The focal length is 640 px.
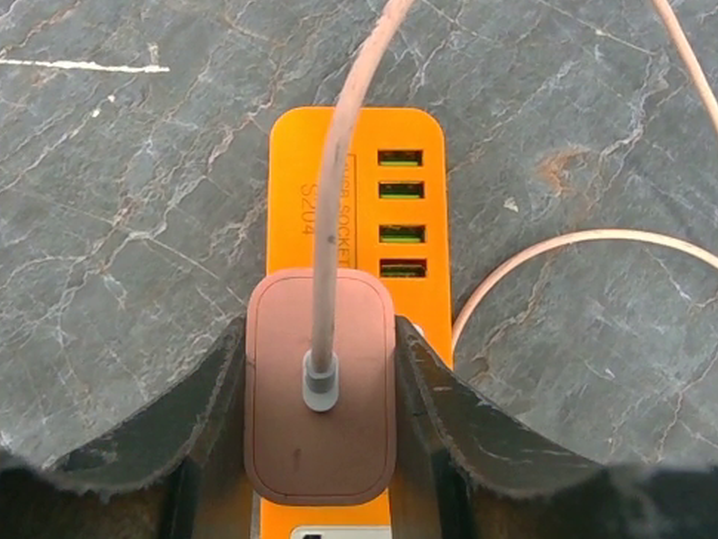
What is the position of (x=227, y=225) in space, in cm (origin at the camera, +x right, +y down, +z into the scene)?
(-3.9, -1.3, 18.5)

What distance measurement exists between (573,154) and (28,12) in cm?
17.4

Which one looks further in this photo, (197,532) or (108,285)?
(108,285)

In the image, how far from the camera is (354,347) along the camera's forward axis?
4.53 inches

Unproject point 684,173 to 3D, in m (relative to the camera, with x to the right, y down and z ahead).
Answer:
(0.099, -0.029, 0.197)

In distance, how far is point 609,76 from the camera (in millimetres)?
201

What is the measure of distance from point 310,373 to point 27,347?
106 mm

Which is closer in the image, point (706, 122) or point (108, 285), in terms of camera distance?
point (108, 285)

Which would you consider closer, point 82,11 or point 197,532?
point 197,532

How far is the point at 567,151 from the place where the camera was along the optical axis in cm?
19.6

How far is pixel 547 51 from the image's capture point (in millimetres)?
202

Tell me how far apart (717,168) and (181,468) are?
0.19 m

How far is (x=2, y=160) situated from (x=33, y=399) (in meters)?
0.07

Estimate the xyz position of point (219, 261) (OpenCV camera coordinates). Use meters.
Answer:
(-0.040, -0.002, 0.183)

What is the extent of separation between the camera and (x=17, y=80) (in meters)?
0.19

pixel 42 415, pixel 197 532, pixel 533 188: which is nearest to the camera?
pixel 197 532

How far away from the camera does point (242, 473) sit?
101 millimetres

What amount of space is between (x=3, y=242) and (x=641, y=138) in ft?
0.63

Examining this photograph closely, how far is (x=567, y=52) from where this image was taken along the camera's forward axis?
0.663 ft

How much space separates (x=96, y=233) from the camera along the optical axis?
18.2 cm

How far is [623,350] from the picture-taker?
18.6 centimetres

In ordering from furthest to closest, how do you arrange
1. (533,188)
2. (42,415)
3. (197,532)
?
(533,188) → (42,415) → (197,532)
